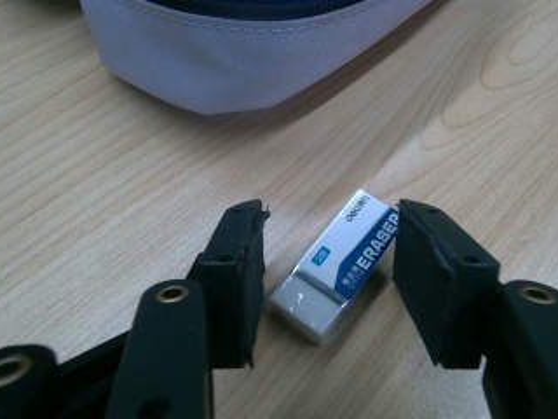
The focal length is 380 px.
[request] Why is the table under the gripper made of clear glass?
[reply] It isn't glass; the surface has a light wood grain.
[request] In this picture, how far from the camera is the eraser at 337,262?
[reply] 10.3 cm
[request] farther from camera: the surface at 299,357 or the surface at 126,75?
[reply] the surface at 126,75
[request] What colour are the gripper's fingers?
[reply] Black
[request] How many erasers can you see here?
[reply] Just one
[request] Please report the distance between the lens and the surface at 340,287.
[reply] 10.0 cm
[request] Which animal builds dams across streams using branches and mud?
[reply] The beaver
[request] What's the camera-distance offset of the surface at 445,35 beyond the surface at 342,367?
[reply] 7.1 cm
